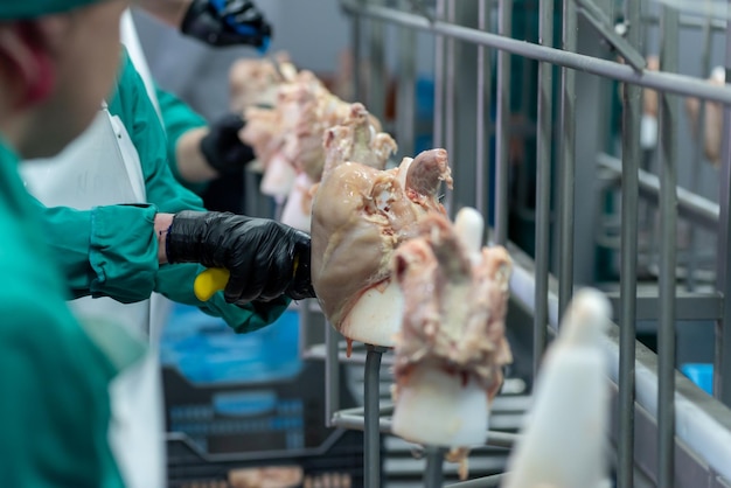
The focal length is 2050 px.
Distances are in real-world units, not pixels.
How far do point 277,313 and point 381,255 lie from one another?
75cm

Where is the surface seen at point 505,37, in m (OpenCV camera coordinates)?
(0.27, -0.40, 3.97)

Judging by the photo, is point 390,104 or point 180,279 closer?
point 180,279

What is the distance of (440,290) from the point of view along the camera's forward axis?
1.96 meters

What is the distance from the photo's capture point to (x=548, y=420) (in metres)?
1.66

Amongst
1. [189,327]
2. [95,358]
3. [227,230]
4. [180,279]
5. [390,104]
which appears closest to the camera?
[95,358]

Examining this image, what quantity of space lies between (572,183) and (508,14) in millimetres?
896

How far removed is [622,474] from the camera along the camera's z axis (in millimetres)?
3189

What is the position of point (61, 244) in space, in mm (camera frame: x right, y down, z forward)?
(-470, 1, 3170)

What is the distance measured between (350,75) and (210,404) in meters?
3.49

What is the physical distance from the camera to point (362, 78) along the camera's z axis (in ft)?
31.1

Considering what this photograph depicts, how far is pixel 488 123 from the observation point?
4.69m

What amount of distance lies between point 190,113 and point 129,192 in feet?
7.20

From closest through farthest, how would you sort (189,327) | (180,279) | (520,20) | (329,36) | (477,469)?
(180,279), (477,469), (189,327), (520,20), (329,36)

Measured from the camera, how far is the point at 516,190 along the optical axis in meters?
9.52

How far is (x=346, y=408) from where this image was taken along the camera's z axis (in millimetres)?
5814

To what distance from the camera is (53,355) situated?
4.98 ft

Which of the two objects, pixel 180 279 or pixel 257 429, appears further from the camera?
pixel 257 429

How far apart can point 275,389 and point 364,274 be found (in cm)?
326

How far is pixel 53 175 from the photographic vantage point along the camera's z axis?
3835 millimetres

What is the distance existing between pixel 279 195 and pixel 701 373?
1.33 m

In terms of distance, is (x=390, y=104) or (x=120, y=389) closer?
(x=120, y=389)

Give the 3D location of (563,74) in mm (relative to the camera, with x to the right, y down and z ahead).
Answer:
(350, -301, 3630)
